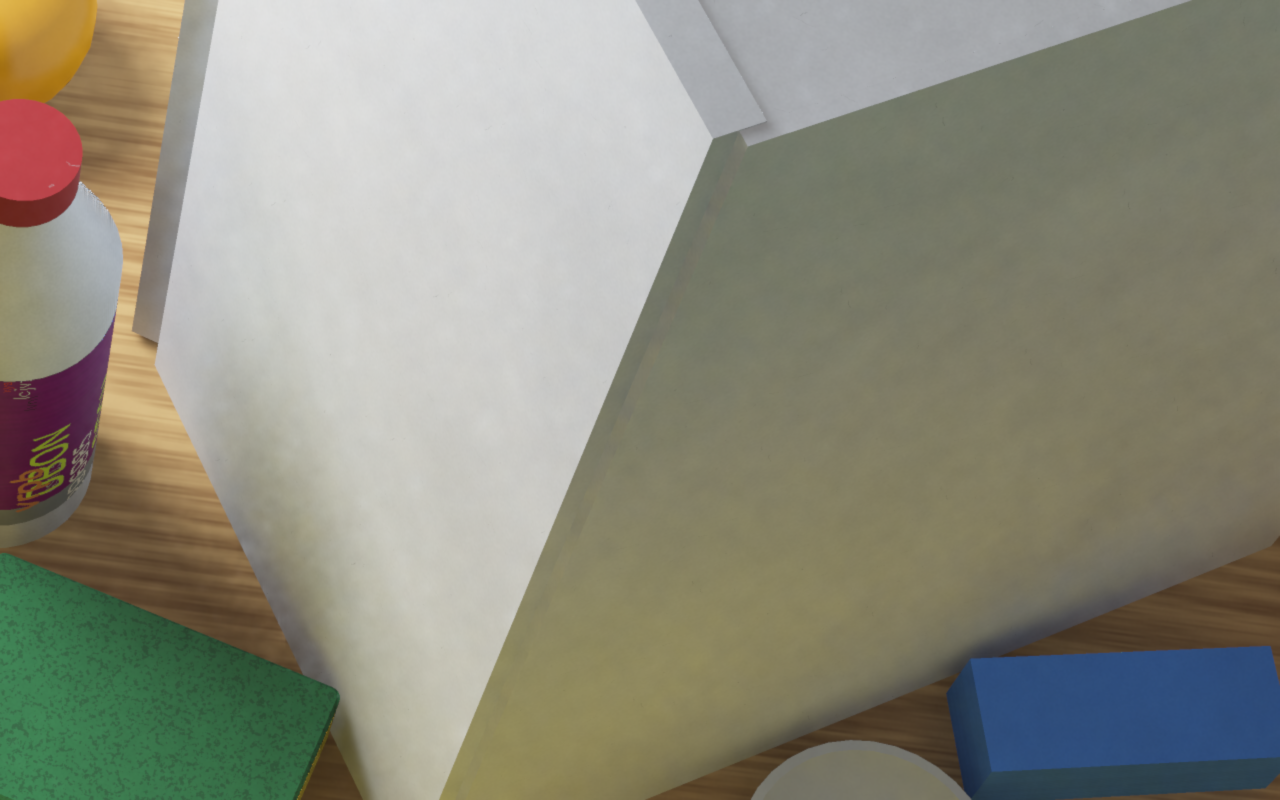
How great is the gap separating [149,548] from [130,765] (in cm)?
8.6

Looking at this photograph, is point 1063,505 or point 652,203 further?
point 1063,505

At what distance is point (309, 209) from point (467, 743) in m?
0.144

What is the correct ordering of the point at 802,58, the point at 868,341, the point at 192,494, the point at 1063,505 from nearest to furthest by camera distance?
the point at 802,58
the point at 868,341
the point at 1063,505
the point at 192,494

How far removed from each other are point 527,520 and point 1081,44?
0.628 ft

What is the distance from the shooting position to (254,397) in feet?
3.182

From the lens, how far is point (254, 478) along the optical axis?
99.5cm

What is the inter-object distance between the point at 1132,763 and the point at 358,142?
1.100 feet

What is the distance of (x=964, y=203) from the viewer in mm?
728

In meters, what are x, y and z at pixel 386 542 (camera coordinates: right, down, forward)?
(-0.065, 0.037, 0.905)

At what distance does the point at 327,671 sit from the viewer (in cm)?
99.2

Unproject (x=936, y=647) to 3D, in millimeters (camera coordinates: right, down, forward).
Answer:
(86, 72, 1022)

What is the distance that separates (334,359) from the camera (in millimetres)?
895

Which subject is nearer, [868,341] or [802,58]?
[802,58]

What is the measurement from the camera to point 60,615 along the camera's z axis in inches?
38.44

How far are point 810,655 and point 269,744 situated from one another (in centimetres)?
15.1

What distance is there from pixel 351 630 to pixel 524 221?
239mm

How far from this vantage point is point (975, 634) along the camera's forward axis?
1030 mm

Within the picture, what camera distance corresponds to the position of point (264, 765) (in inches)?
38.10

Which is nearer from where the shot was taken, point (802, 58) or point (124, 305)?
point (802, 58)

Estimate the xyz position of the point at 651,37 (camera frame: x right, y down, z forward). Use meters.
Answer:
(0.002, -0.068, 0.661)

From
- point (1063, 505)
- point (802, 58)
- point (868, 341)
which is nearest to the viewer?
point (802, 58)

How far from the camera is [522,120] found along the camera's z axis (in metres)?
0.731
